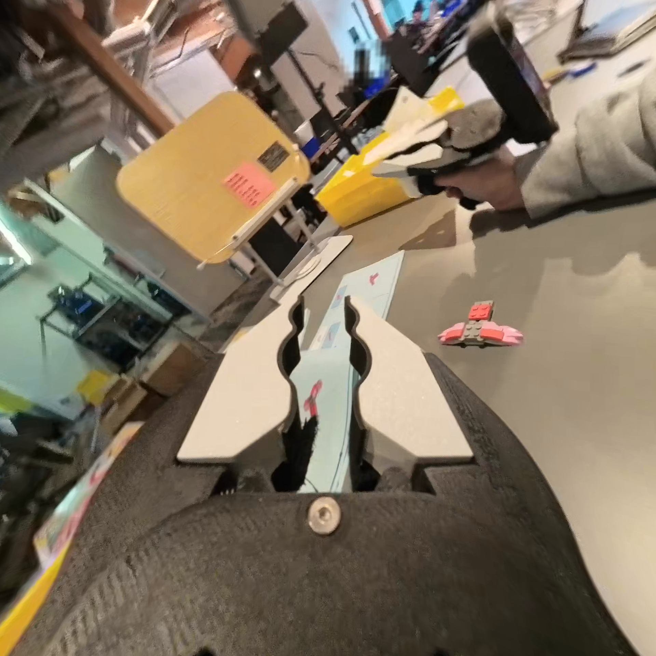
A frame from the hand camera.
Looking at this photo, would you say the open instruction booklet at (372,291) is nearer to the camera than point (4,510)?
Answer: yes
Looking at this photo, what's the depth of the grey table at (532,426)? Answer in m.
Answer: 0.182 metres
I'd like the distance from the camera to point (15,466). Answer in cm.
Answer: 258.9 centimetres
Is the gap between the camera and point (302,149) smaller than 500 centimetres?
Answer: yes
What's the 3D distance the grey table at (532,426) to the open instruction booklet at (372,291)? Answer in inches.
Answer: 10.7 inches
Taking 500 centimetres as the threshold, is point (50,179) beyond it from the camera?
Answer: no
